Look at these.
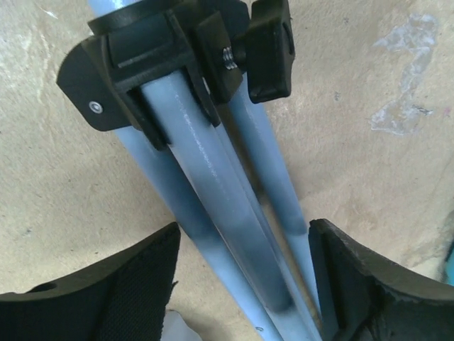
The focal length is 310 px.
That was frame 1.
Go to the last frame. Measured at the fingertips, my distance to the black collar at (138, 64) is 9.9 cm.
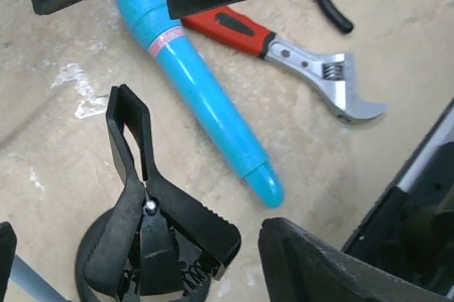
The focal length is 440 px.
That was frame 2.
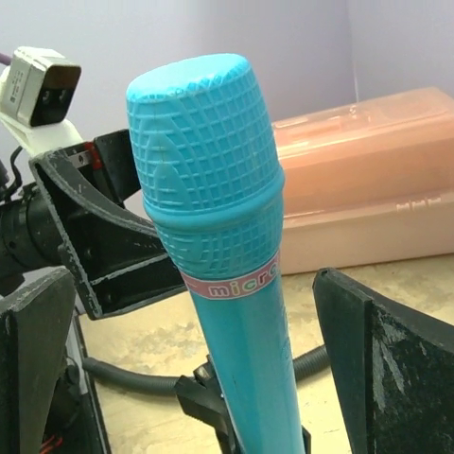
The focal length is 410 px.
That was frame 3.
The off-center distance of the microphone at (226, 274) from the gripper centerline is 1.0 cm to the right.
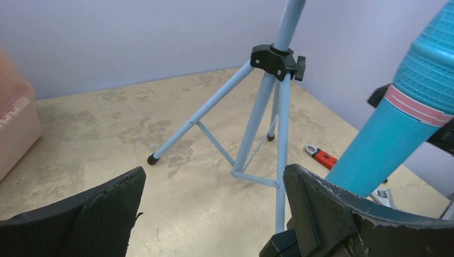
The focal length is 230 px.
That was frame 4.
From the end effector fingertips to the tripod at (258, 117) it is 21.5 cm.
